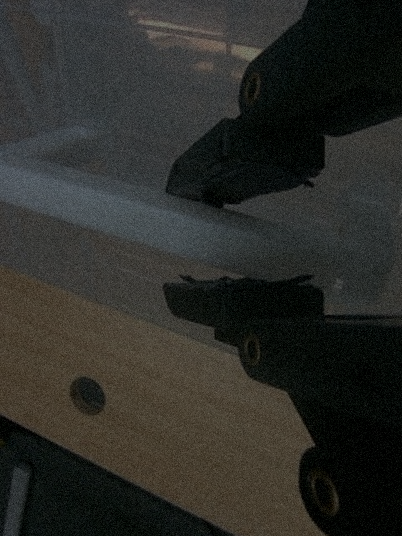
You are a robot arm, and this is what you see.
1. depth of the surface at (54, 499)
54.2 inches.
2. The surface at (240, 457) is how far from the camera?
About 15.2 inches from the camera.
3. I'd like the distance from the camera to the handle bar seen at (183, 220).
The depth is 3.8 inches.
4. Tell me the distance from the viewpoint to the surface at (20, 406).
I'd say 18.4 inches.
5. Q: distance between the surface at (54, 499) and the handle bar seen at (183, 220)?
65.3 inches or so.
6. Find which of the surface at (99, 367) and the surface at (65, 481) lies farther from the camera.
The surface at (65, 481).
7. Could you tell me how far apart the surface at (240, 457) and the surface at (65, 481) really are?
Close to 49.3 inches.
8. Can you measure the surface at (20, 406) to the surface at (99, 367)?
Somewhere around 5.5 inches.
